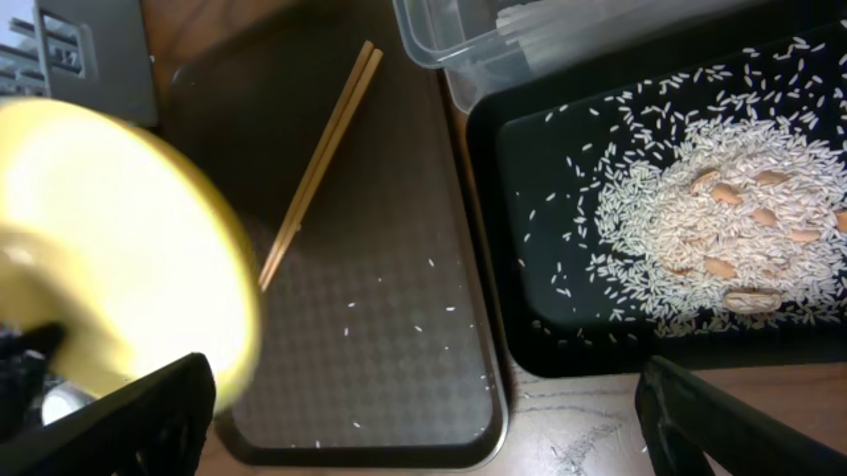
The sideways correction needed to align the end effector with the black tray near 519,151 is 0.07 m right.
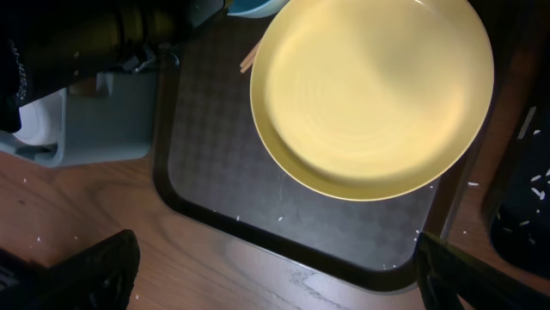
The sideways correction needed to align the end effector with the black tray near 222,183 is 0.06 m left.
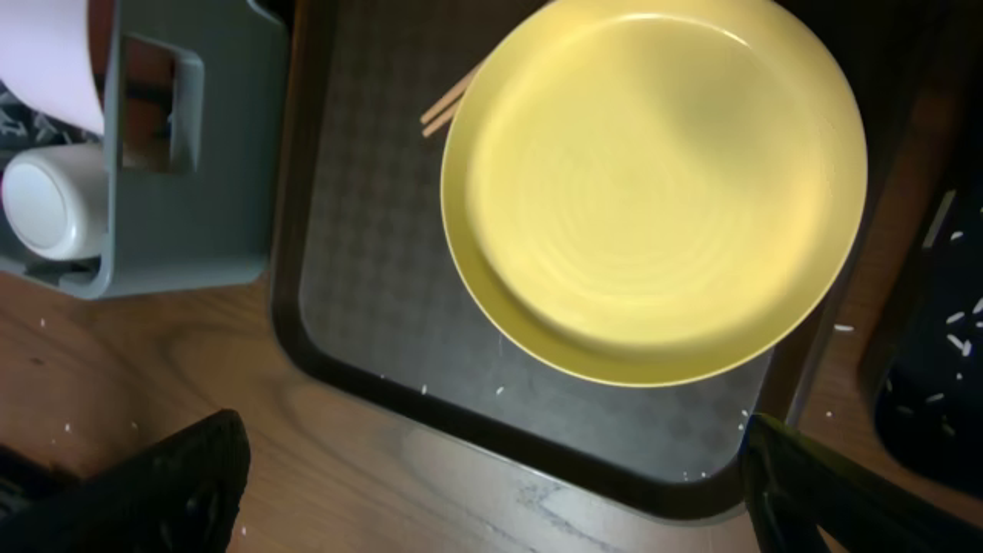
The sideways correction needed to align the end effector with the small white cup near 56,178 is 0.21 m left.
